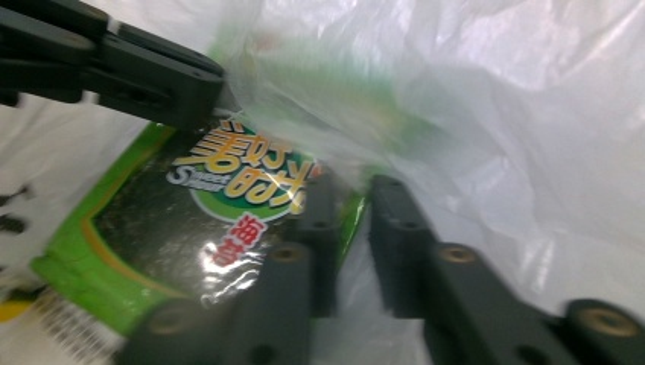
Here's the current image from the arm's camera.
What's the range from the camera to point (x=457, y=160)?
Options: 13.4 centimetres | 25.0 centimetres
13.4 centimetres

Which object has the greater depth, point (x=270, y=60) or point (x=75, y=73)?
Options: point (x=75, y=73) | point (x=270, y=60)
point (x=270, y=60)

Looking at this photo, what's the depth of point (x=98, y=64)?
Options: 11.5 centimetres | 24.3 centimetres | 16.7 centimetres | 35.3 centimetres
11.5 centimetres

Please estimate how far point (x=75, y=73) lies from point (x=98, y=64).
0.8 centimetres.

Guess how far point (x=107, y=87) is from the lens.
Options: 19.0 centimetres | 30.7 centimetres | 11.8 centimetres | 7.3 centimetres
11.8 centimetres

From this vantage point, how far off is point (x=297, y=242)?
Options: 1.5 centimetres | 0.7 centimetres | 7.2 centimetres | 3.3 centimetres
7.2 centimetres

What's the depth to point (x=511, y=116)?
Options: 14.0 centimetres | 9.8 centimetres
14.0 centimetres

